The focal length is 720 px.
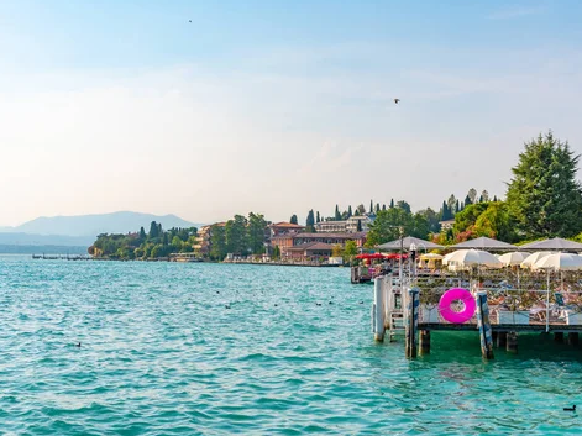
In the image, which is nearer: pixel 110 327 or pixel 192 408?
pixel 192 408

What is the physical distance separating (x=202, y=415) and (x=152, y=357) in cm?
907

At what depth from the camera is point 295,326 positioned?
35.5 m

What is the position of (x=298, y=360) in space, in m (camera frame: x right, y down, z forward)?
(0.25, 4.81, 24.51)

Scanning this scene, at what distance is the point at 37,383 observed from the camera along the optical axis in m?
20.5

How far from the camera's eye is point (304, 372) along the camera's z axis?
2198 cm

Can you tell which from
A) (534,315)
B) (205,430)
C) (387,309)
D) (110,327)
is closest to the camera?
(205,430)

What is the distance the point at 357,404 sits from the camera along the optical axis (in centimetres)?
1753

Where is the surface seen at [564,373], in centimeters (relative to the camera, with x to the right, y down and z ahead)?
(797, 455, 2097)

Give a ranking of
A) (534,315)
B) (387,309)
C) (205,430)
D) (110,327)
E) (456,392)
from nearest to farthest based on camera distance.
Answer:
(205,430) → (456,392) → (534,315) → (387,309) → (110,327)

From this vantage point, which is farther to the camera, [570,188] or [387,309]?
[570,188]

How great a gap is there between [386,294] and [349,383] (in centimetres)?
851

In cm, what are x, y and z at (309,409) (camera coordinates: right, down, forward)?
(44, 452, 1705)

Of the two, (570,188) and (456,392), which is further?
(570,188)

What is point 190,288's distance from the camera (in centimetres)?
7671

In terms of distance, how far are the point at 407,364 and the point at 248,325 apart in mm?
15386

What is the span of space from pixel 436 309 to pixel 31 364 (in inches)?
520

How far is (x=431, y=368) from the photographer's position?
21707mm

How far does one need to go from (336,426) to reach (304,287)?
64108mm

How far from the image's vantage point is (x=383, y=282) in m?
26.2

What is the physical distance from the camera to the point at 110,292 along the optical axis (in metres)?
67.2

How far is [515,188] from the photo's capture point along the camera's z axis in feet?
205

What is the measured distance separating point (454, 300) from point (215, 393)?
28.5 feet
